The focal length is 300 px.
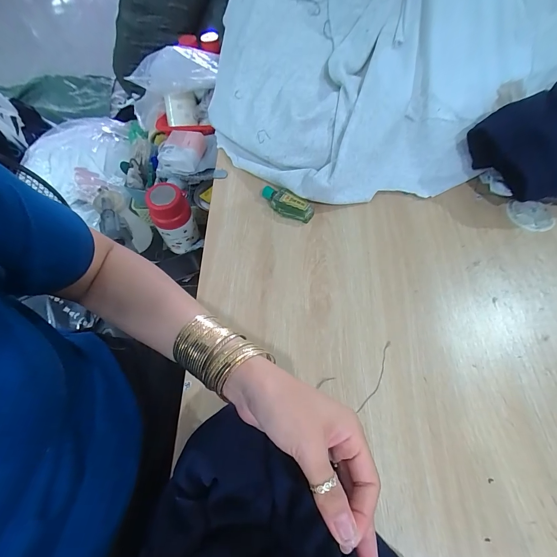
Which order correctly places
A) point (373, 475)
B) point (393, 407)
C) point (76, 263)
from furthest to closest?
1. point (393, 407)
2. point (76, 263)
3. point (373, 475)

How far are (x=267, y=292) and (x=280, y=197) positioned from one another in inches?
6.21

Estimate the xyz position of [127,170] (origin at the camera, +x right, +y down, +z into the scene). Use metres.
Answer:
(-0.389, -0.278, 0.773)

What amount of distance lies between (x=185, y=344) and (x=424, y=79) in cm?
52.2

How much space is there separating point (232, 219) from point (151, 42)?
2.010m

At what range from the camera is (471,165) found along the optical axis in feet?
1.585

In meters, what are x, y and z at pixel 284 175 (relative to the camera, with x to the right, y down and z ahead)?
(0.009, -0.158, 0.463)

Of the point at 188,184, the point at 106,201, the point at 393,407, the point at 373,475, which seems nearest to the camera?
the point at 373,475

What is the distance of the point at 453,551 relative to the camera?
0.899ft

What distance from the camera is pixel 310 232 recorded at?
447 mm

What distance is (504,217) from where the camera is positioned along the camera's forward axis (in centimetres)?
45.5

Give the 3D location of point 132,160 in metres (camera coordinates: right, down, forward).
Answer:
(-0.395, -0.319, 0.816)

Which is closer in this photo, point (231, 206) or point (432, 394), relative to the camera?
point (432, 394)

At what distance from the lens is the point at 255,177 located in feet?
1.677

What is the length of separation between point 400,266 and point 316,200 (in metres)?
0.158

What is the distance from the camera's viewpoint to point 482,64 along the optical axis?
46.4 cm

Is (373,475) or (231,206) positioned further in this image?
(231,206)

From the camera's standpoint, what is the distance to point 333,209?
0.473 m

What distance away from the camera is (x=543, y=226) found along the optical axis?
44.6cm

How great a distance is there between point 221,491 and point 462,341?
0.315 meters

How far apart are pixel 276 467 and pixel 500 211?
481mm

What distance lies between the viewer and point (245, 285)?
16.20 inches

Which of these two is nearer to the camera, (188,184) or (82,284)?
(82,284)
